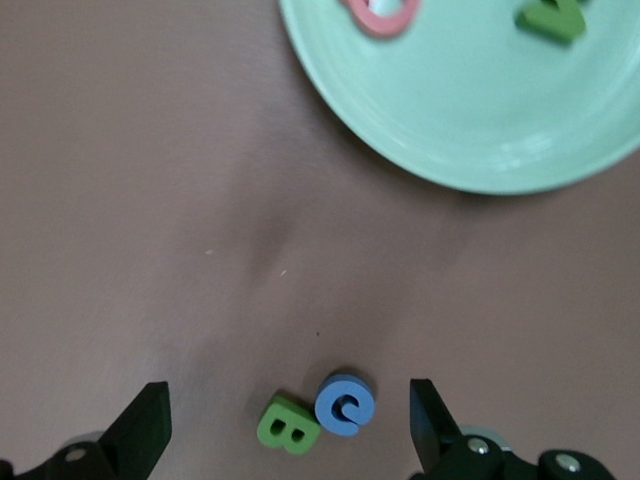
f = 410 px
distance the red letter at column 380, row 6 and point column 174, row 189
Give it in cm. Around 13.1 cm.
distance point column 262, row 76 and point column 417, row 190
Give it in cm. Around 9.5 cm.
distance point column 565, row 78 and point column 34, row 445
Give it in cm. Around 33.9 cm.
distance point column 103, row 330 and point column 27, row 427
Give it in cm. Around 7.2 cm.
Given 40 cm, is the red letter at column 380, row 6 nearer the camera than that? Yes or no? yes
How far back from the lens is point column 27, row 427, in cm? 22.1 cm from the camera.
